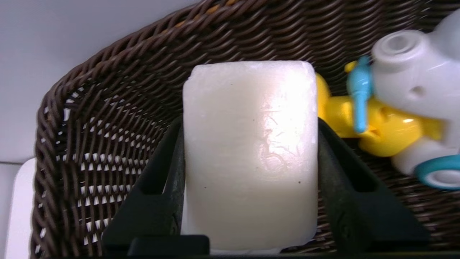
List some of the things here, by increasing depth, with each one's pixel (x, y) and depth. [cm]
1. yellow and white toy: [404, 106]; 11.2 cm
2. brown wicker basket: [99, 125]; 17.1 cm

